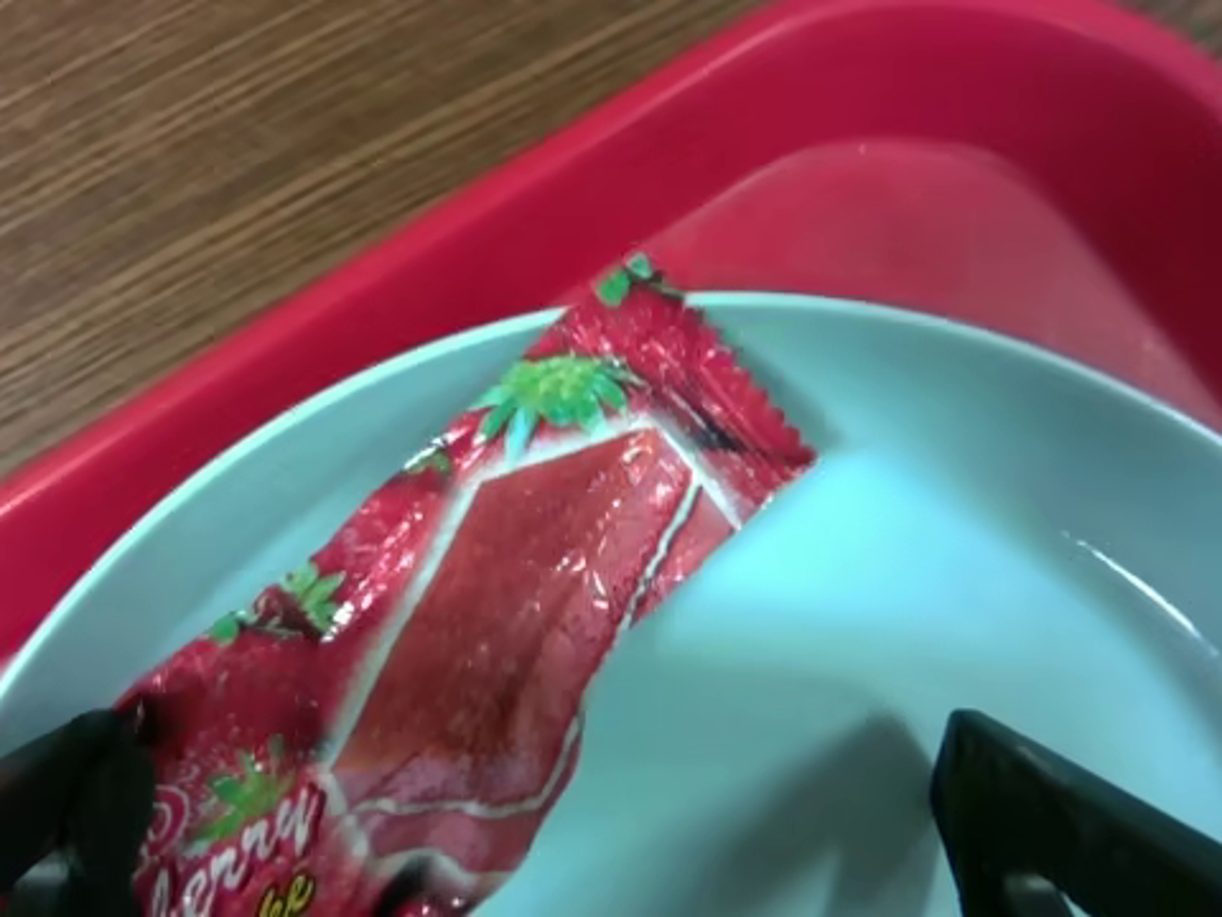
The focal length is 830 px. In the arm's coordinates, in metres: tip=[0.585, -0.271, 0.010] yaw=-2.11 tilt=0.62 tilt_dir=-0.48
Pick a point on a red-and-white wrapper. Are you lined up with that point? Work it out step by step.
Red-and-white wrapper: at (487, 612)
Where the gripper would land, going straight down: (532, 753)
Gap right in the picture ≈ -0.005 m
Gap up in the picture ≈ 0.017 m
Picture right, in the arm's axes = (cos(yaw), sin(yaw)) = (cos(-2.11), sin(-2.11)) = (-0.513, -0.858)
Picture up, in the arm's axes = (-sin(yaw), cos(yaw)) = (0.858, -0.513)
Move = gap right · picture right + gap up · picture up = -0.005 · (-0.513, -0.858) + 0.017 · (0.858, -0.513) = (0.017, -0.004) m
Goal = tip + move = (0.585, -0.271) + (0.017, -0.004) = (0.602, -0.275) m
Length of the move = √(0.017² + (-0.004)²) = 0.017 m
Lined up (within 0.02 m)? 0.017 < 0.02, so yes
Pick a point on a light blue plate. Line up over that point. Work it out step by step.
Light blue plate: at (948, 612)
Where the gripper would land, going straight down: (532, 753)
Gap right in the picture ≈ 0.049 m
Gap up in the picture ≈ 0.017 m
Picture right, in the arm's axes = (cos(yaw), sin(yaw)) = (cos(-2.11), sin(-2.11)) = (-0.513, -0.858)
Picture up, in the arm's axes = (-sin(yaw), cos(yaw)) = (0.858, -0.513)
Move = gap right · picture right + gap up · picture up = 0.049 · (-0.513, -0.858) + 0.017 · (0.858, -0.513) = (-0.011, -0.051) m
Goal = tip + move = (0.585, -0.271) + (-0.011, -0.051) = (0.574, -0.322) m
Length of the move = √((-0.011)² + (-0.051)²) = 0.052 m
Already lined up (within 0.02 m)? 0.052 ≥ 0.02, so no
